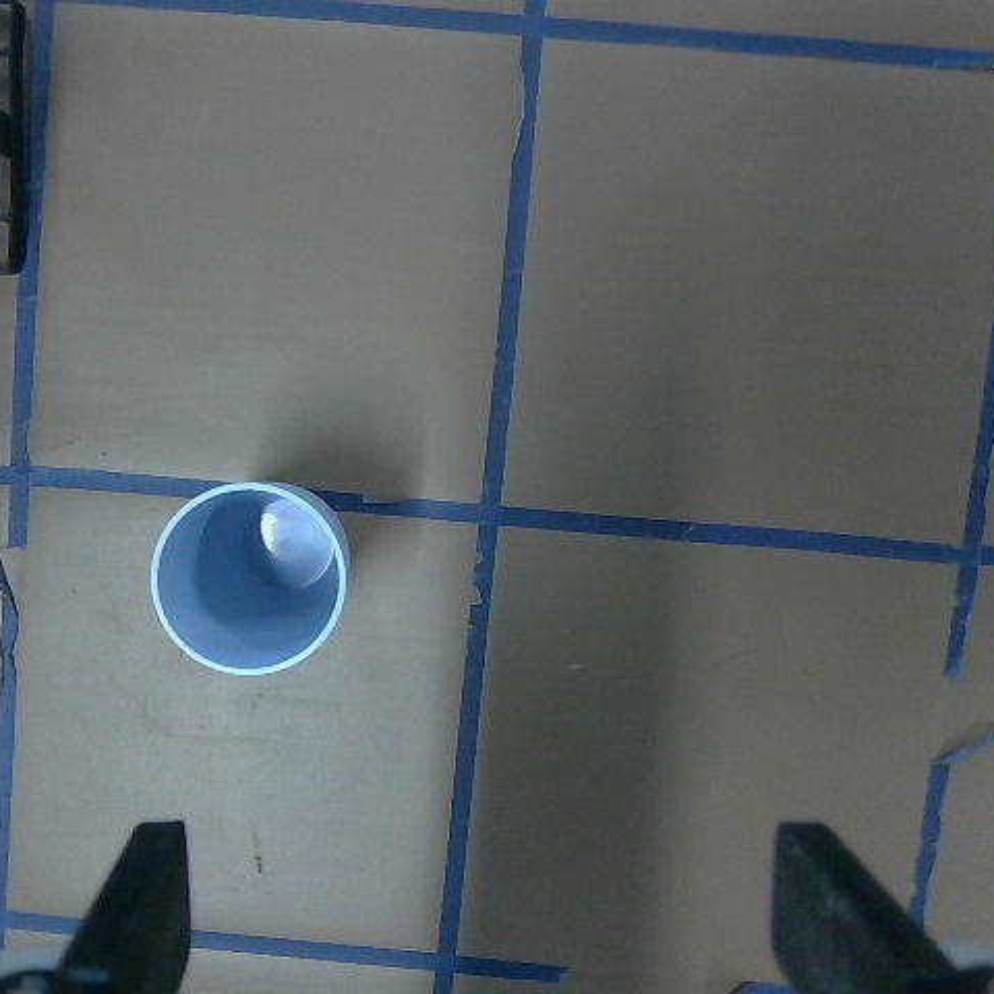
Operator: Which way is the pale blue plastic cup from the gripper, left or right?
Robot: left
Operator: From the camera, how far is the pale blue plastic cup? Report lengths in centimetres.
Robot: 47.6 centimeters
